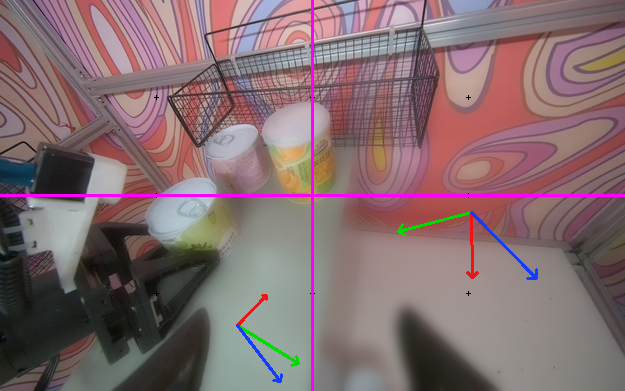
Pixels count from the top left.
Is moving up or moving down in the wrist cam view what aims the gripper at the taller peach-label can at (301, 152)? up
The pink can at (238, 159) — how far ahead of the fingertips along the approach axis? approx. 20.1 cm
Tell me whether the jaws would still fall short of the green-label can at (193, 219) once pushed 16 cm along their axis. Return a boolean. false
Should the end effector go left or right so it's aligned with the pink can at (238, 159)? left
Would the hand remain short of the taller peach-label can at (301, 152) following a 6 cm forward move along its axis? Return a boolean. true
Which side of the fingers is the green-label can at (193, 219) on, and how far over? 9.7 cm to the left
